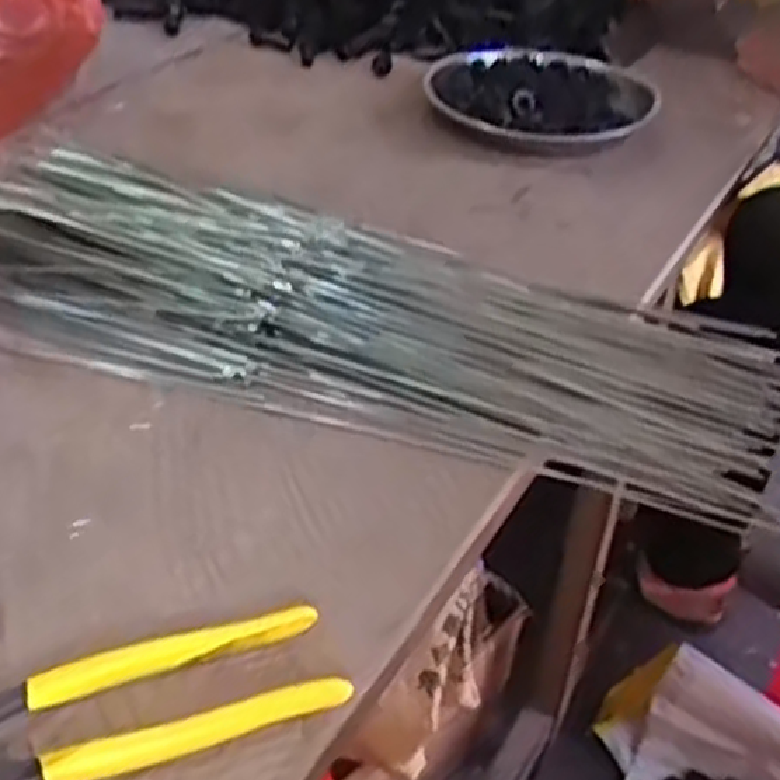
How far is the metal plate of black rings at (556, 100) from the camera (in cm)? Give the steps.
Opposite edges: (423, 84), (658, 112)
True span ≈ 19.3 cm
Span in pixels = √((658 − 423)² + (112 − 84)²) = 237 px
Focal length ≈ 1030 px
Distance from the camera = focal length × true span / span in pixels = 1030 × 19.3 / 237 = 83.9 cm
